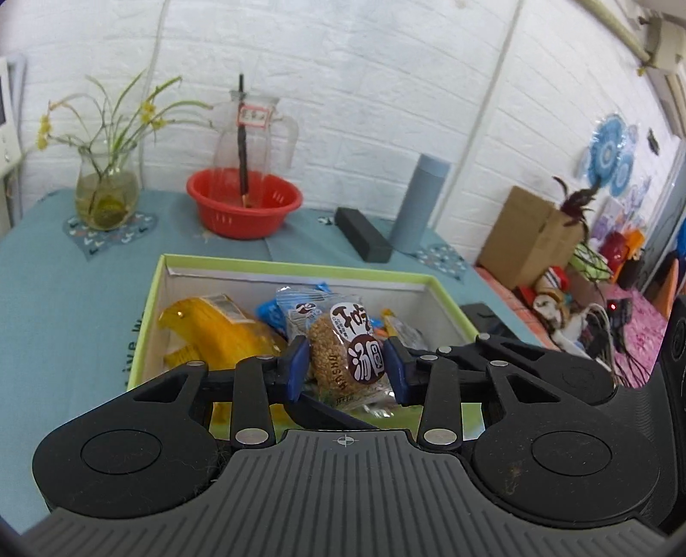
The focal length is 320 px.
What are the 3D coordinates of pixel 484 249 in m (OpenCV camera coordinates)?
(0.401, -0.061, 0.896)

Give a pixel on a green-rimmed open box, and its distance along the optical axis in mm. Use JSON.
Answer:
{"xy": [151, 302], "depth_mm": 199}

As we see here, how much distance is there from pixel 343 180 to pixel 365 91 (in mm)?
192

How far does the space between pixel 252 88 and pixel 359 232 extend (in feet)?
1.053

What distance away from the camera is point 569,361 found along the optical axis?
0.439 ft

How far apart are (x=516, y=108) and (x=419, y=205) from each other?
0.426 meters

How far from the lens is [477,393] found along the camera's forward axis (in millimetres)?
92

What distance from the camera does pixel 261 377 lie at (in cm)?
8.8

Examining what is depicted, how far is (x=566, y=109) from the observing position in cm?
69.7

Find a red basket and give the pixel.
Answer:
[245,206]

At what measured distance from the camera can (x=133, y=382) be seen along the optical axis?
0.144 meters

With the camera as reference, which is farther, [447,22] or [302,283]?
[447,22]

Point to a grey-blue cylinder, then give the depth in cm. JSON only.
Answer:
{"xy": [420, 202], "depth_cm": 56.0}

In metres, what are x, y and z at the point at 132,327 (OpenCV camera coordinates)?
(-0.225, 0.060, 0.271)

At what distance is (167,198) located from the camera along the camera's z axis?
1.657 ft

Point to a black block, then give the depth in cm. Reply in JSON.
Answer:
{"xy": [362, 234], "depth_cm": 55.0}

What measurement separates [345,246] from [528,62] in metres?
0.654

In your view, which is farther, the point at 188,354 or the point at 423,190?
the point at 423,190

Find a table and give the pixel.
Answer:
(52,300)

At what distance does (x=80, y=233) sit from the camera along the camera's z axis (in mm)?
349

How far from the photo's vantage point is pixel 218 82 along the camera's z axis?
1.464 ft

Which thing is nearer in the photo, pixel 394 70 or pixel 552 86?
pixel 394 70

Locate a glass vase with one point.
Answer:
(107, 193)
